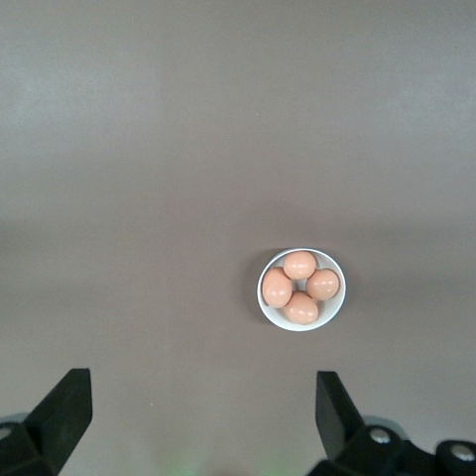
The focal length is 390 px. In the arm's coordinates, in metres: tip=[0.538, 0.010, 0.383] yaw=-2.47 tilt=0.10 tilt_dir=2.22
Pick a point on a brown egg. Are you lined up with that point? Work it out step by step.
Brown egg: at (323, 283)
Spot straight below the gripper: (222, 222)
Gap right in the image ≈ 0.133 m
Gap up in the image ≈ -0.075 m
Image right, in the arm's axes = (cos(yaw), sin(yaw)) = (cos(-2.47), sin(-2.47)) = (-0.783, -0.622)
Image up, in the arm's axes = (-sin(yaw), cos(yaw)) = (0.622, -0.783)
Move = gap right · image right + gap up · image up = 0.133 · (-0.783, -0.622) + (-0.075) · (0.622, -0.783) = (-0.151, -0.024) m
Goal = tip + move = (0.538, 0.010) + (-0.151, -0.024) = (0.387, -0.014) m
Distance to move = √((-0.151)² + (-0.024)²) = 0.153 m
Lined up (within 0.02 m)? 0.153 ≥ 0.02, so no
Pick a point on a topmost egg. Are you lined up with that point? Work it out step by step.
Topmost egg: at (299, 263)
Spot straight below the gripper: (222, 222)
Gap right in the image ≈ 0.102 m
Gap up in the image ≈ -0.047 m
Image right, in the arm's axes = (cos(yaw), sin(yaw)) = (cos(-2.47), sin(-2.47)) = (-0.783, -0.622)
Image up, in the arm's axes = (-sin(yaw), cos(yaw)) = (0.622, -0.783)
Move = gap right · image right + gap up · image up = 0.102 · (-0.783, -0.622) + (-0.047) · (0.622, -0.783) = (-0.109, -0.027) m
Goal = tip + move = (0.538, 0.010) + (-0.109, -0.027) = (0.429, -0.017) m
Distance to move = √((-0.109)² + (-0.027)²) = 0.112 m
Lined up (within 0.02 m)? 0.112 ≥ 0.02, so no
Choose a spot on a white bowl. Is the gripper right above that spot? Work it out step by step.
White bowl: at (327, 307)
Spot straight below the gripper: (222, 222)
Gap right in the image ≈ 0.143 m
Gap up in the image ≈ -0.115 m
Image right, in the arm's axes = (cos(yaw), sin(yaw)) = (cos(-2.47), sin(-2.47)) = (-0.783, -0.622)
Image up, in the arm's axes = (-sin(yaw), cos(yaw)) = (0.622, -0.783)
Move = gap right · image right + gap up · image up = 0.143 · (-0.783, -0.622) + (-0.115) · (0.622, -0.783) = (-0.183, 0.001) m
Goal = tip + move = (0.538, 0.010) + (-0.183, 0.001) = (0.355, 0.011) m
Distance to move = √((-0.183)² + 0.001²) = 0.183 m
Lined up (within 0.02 m)? 0.183 ≥ 0.02, so no
